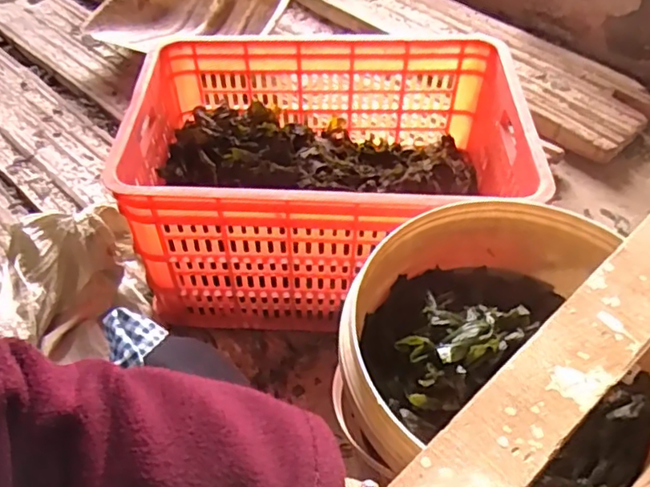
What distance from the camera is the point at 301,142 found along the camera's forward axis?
38.75 inches

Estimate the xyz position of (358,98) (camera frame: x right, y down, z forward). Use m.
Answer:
(0.058, -0.250, 1.023)

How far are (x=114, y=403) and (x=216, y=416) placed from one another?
0.187 feet

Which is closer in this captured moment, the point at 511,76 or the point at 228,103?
the point at 511,76

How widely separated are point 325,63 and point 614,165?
65.5 cm

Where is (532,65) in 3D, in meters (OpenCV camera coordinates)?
(0.472, -0.407, 1.376)

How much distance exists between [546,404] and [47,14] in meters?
1.705

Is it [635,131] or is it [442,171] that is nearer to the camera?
[442,171]

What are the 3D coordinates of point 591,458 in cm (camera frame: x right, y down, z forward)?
(25.0, 20.3, 57.3)

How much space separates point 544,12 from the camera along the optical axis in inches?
59.61

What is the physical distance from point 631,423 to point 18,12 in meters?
1.851

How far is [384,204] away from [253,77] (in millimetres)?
408

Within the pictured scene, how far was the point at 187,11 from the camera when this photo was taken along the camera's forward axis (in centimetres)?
158.9

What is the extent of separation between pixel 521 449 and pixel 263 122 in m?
0.702

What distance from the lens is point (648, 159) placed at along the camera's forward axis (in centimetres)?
124.4

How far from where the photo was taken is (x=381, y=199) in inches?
27.25

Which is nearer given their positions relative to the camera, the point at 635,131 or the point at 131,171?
the point at 131,171

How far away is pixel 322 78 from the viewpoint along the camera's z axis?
39.03 inches

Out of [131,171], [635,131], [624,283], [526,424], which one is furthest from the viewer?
[635,131]

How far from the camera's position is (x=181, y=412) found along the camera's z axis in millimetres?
326

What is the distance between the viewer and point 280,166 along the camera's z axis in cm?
92.2

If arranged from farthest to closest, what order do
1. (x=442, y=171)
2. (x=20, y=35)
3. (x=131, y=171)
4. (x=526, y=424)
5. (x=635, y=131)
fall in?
(x=20, y=35) → (x=635, y=131) → (x=442, y=171) → (x=131, y=171) → (x=526, y=424)

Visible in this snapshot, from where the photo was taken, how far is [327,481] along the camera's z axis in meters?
0.312
